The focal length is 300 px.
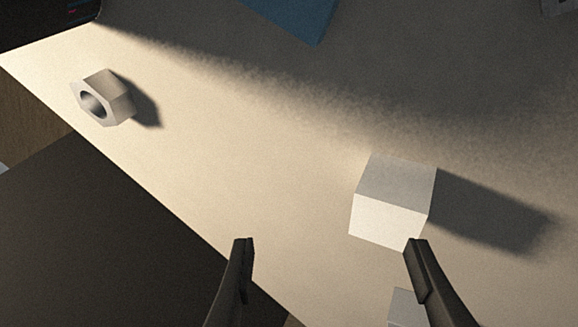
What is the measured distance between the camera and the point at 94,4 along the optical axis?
0.148m

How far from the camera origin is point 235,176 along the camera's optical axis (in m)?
0.206

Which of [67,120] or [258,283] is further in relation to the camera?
[258,283]

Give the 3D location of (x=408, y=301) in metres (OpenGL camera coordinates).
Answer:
(0.080, -0.092, -0.194)

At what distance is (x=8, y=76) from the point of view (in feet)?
6.602

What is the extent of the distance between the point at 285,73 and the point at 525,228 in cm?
12.8

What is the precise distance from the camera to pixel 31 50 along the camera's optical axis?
21.9 centimetres

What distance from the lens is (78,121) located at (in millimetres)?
259

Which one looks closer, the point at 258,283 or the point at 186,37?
the point at 186,37

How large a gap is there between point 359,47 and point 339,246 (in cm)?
13.8

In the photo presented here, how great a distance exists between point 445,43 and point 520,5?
0.021 metres

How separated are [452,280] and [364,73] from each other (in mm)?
137

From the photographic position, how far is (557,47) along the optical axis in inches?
3.37

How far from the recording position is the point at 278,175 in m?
0.184

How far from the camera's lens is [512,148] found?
110 mm

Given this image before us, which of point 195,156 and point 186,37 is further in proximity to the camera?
point 195,156

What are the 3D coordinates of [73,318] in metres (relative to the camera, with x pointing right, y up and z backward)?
(-0.316, -0.228, -0.441)
